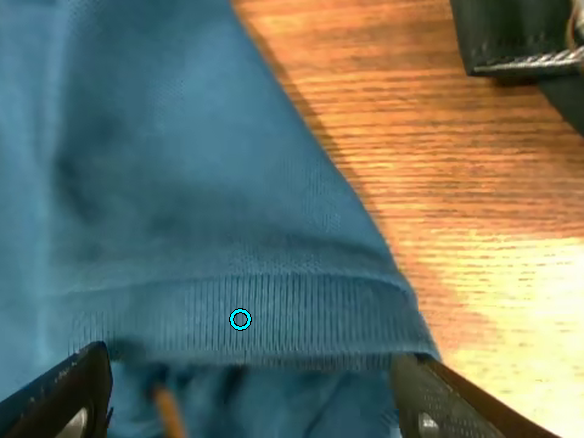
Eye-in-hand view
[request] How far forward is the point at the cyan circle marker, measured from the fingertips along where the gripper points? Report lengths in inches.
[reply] 0.6 inches
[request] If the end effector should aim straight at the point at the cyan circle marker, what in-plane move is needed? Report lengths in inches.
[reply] Left 0.2 inches; up 0.0 inches
